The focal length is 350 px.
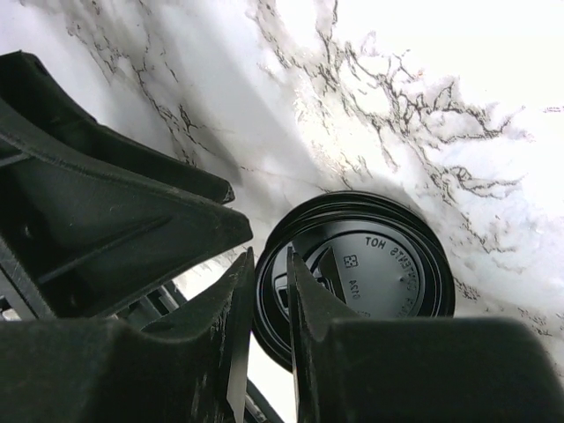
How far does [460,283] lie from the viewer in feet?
0.582

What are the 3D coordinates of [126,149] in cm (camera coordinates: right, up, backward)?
(-8.2, 3.3, -17.8)

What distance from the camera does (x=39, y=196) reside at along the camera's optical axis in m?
0.117

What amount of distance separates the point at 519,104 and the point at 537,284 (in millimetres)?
85

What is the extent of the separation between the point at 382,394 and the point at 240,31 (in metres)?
0.192

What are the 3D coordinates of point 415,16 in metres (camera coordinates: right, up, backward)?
(0.057, 0.086, -0.149)

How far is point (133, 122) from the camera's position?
230 millimetres

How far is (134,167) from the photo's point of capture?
181mm

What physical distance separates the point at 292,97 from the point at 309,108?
0.011 m

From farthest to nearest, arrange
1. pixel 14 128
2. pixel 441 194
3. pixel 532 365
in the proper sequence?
pixel 441 194
pixel 14 128
pixel 532 365

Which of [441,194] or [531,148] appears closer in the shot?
[531,148]

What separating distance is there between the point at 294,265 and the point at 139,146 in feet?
0.366

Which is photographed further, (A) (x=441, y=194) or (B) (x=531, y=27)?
(A) (x=441, y=194)

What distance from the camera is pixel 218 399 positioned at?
0.068m

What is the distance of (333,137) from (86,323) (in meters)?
0.161

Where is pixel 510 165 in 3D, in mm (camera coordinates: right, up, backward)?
(101, 21, -152)

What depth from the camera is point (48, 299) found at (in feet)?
0.385

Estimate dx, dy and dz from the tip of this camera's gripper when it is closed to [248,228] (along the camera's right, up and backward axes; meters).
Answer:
(-0.010, 0.013, -0.003)

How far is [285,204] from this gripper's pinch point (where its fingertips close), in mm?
60

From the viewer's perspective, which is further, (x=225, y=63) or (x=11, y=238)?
(x=225, y=63)

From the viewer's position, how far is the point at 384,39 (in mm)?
157

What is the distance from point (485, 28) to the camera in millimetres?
141

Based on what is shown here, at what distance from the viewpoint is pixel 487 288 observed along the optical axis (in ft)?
0.566

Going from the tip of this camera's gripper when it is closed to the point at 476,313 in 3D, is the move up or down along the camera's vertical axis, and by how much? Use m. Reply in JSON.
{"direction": "down", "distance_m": 0.032}

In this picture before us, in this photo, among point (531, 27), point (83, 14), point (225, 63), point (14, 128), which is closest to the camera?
point (14, 128)

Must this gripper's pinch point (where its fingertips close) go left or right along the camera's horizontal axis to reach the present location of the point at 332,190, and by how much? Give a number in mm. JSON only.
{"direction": "right", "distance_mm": 32}

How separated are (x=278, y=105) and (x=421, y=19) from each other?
0.256ft
